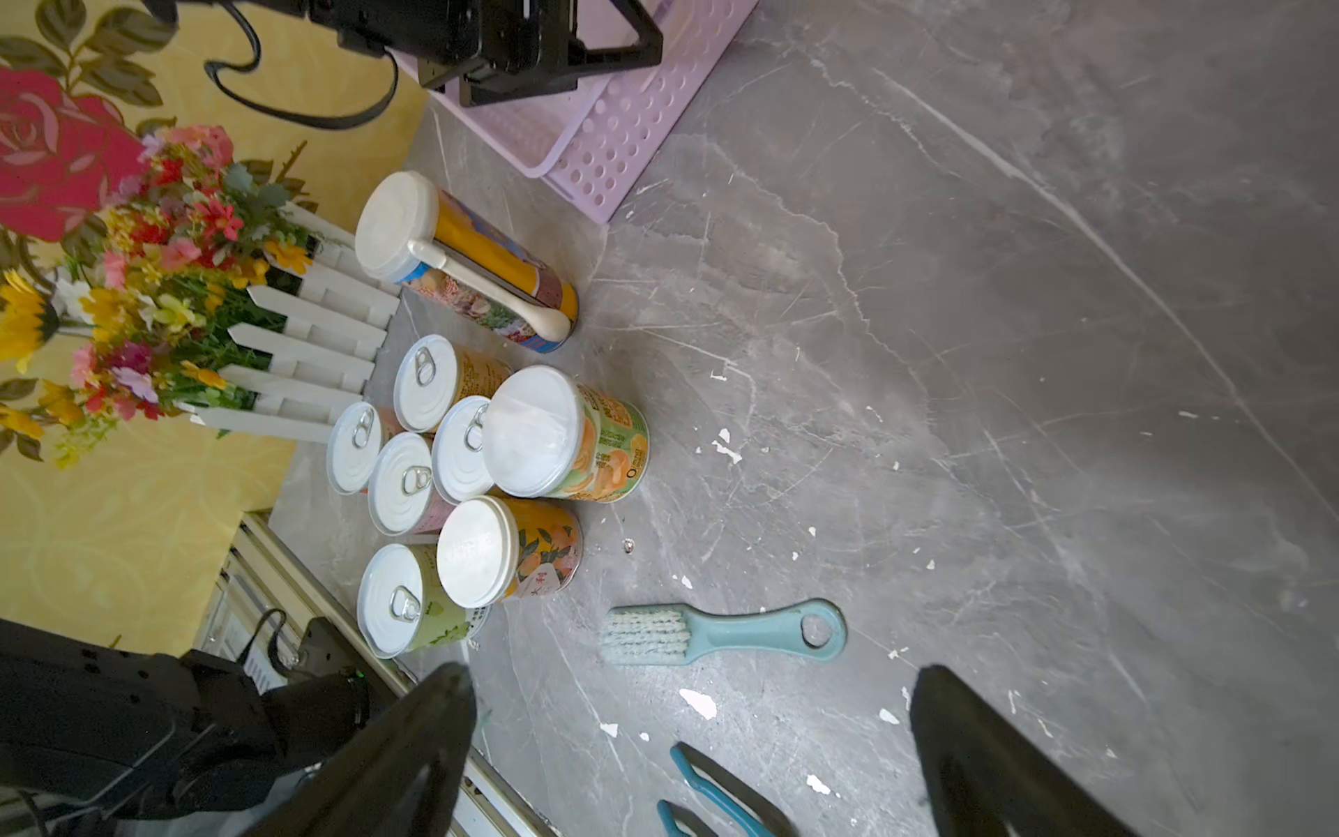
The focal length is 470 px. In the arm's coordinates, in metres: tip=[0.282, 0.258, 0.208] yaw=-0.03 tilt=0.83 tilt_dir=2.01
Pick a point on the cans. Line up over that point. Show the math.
Cans: pixel (532, 431)
Going straight down, the gripper lands at: (839, 601)
Offset right in the picture ≈ -0.156 m
Offset up in the picture ≈ 0.089 m
Picture right, in the arm's axes = (cos(yaw), sin(yaw)) = (cos(-0.03), sin(-0.03)) = (1.000, -0.030)
Picture up, in the arm's axes = (-sin(yaw), cos(yaw)) = (0.030, 1.000)
Move = offset right × picture right + offset up × picture up = -0.156 × (1.000, -0.030) + 0.089 × (0.030, 1.000) = (-0.153, 0.094) m
New position = tip + move = (0.282, 0.258) + (-0.153, 0.094) = (0.129, 0.352) m
Distance to move = √((-0.153)² + 0.094²) = 0.180 m
Lined up to begin with (within 0.02 m)? 0.180 ≥ 0.02, so no
